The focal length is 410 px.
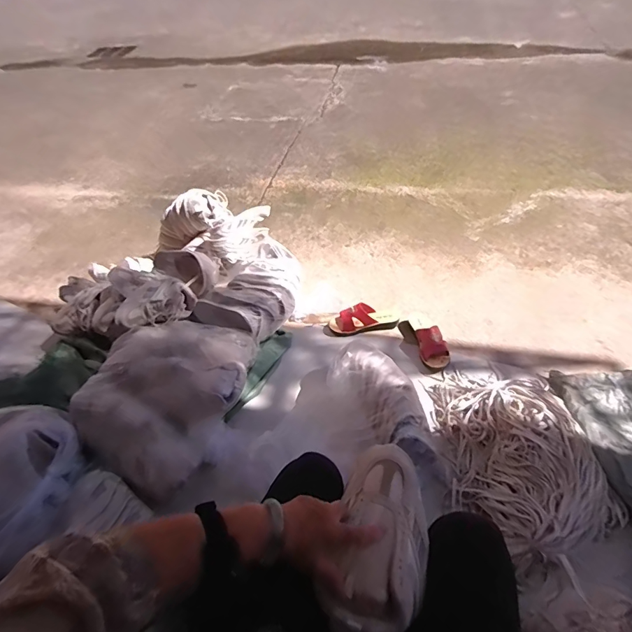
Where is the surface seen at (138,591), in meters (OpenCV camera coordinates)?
(-0.152, 0.237, 0.351)

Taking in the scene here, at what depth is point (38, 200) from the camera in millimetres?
2087

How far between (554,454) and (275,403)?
71.0 cm

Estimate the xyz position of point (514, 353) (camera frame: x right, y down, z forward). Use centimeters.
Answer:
(62.6, 11.8, 129.3)

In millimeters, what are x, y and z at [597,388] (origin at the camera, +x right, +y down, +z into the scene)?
(799, 205, 1162)

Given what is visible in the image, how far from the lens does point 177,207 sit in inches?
53.79

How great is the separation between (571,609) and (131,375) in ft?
3.153

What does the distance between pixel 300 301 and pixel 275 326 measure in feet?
0.483

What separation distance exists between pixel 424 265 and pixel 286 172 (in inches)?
42.59

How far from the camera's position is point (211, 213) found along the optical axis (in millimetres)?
1362

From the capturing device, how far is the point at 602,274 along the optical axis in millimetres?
1589

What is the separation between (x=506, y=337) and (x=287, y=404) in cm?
75.1

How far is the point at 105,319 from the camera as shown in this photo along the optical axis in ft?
3.841

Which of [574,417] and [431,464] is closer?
[431,464]

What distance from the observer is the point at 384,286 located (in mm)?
1550

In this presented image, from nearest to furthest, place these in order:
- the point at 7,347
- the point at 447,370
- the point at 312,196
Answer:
the point at 447,370, the point at 7,347, the point at 312,196

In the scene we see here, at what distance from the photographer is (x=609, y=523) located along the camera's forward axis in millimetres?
903

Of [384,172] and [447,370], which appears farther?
[384,172]

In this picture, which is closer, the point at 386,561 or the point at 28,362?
the point at 386,561

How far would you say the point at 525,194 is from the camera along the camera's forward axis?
80.75 inches

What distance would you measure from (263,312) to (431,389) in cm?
55.0

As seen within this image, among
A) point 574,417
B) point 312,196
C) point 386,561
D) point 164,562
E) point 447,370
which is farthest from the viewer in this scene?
point 312,196

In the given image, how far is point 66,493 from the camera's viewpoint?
0.922 metres
